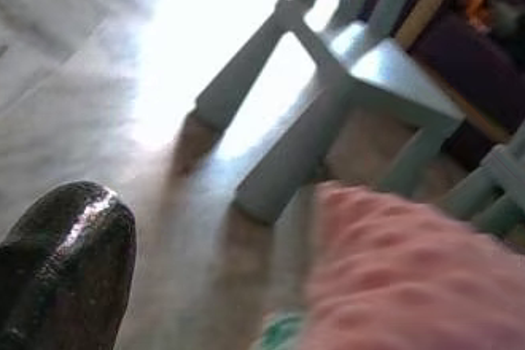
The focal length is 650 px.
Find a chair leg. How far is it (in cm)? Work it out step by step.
Location: (221, 97)
Edge pixels: (204, 123), (276, 16)
Apparent span = √((276 - 204)² + (123 - 16)²) = 129 px
Actual span ≈ 24.0 cm
Distance = focal length × actual span / apparent span = 650 × 24.0 / 129 = 120.9 cm
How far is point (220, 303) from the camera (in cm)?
85.2
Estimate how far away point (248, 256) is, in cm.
96.2
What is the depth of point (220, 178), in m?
1.096
